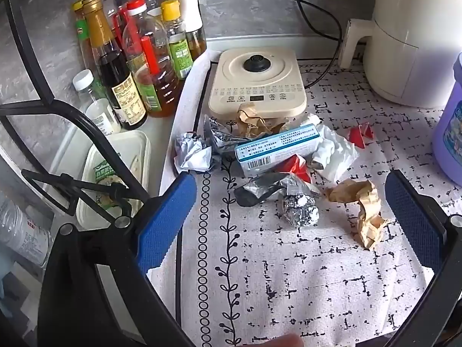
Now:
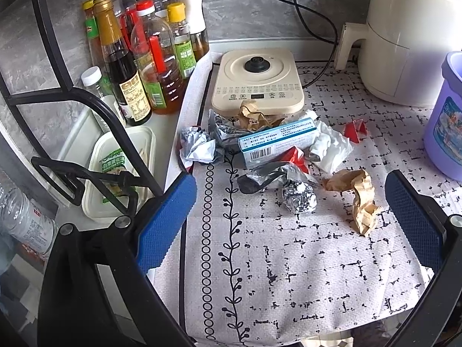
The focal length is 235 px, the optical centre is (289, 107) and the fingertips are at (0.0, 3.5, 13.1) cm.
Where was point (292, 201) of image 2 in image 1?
[293, 214]
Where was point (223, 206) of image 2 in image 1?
[220, 218]
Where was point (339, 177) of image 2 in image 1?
[343, 188]
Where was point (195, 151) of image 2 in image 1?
[189, 160]
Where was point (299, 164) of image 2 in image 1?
[301, 173]
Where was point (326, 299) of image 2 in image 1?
[327, 316]
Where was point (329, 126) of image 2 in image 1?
[333, 130]
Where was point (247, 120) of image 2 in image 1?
[246, 124]
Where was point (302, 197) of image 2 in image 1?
[303, 211]
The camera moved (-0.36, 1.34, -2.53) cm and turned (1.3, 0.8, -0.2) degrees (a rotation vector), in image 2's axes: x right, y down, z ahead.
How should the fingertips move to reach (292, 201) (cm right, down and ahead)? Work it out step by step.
In image 1: (293, 214)
Lens distortion: too large to triangulate
Depth ≈ 27.0 cm
Right of the camera ≈ 0.4 cm
Down from the camera ≈ 11.4 cm
From the fingertips = (right, down, depth) - fingertips = (0.4, 11.4, 27.0) - (0.0, 3.5, 13.1) = (0.4, 7.9, 13.9) cm
Is that point where the fingertips would close? no
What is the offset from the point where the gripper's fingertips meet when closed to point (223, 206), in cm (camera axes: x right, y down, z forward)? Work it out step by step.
In image 1: (220, 218)
Lens distortion: too large to triangulate
Depth ≈ 28.6 cm
Right of the camera ≈ -8.8 cm
Down from the camera ≈ 13.3 cm
From the fingertips = (right, down, depth) - fingertips = (-8.8, 13.3, 28.6) - (0.0, 3.5, 13.1) = (-8.8, 9.8, 15.5) cm
Is that point where the fingertips would close? no
